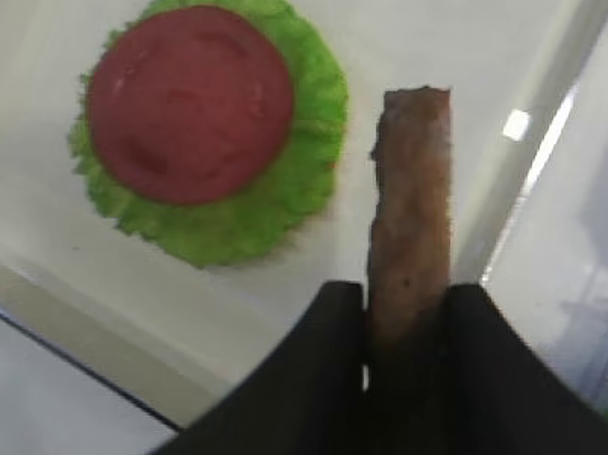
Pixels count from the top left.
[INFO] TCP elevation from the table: 0.178 m
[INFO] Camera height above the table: 0.301 m
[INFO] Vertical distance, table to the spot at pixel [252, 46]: 0.025 m
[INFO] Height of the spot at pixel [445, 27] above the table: 0.000 m
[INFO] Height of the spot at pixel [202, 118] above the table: 0.027 m
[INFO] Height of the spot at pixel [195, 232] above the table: 0.022 m
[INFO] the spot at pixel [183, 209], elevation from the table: 0.022 m
